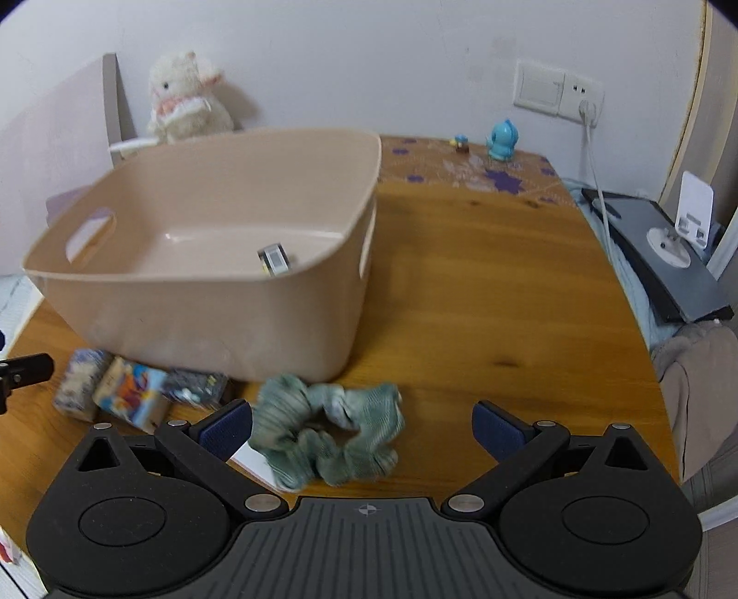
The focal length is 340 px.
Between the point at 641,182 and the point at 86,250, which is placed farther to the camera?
the point at 641,182

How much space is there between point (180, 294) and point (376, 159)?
0.555ft

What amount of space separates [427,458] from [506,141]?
0.49 meters

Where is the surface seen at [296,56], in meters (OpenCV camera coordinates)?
(-0.124, -0.463, 0.452)

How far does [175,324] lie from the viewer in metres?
0.17

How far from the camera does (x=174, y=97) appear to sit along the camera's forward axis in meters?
0.41

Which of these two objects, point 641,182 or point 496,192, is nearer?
point 496,192

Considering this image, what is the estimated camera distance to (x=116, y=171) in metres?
0.27

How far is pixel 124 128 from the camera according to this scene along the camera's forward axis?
21.39 inches

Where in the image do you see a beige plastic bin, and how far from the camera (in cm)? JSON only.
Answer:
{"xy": [222, 286], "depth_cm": 14.5}

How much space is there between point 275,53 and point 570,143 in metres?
0.56

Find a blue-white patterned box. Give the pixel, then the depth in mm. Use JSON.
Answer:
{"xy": [77, 385], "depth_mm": 213}

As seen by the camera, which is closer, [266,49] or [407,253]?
[407,253]

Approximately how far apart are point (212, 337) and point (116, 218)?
0.834 ft

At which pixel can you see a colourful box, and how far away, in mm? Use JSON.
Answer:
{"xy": [132, 392], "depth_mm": 212}

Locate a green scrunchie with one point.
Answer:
(328,431)

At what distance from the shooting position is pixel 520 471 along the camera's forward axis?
0.07 m

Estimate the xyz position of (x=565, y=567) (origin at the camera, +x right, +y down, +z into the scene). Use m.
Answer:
(0.030, 0.038, 0.037)

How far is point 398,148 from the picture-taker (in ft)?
1.70

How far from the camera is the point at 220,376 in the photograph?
0.724 ft

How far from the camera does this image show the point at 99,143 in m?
0.49

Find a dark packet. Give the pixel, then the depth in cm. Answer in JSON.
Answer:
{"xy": [194, 385], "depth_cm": 21.6}

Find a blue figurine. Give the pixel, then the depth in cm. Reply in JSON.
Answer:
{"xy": [503, 141], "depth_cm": 46.6}
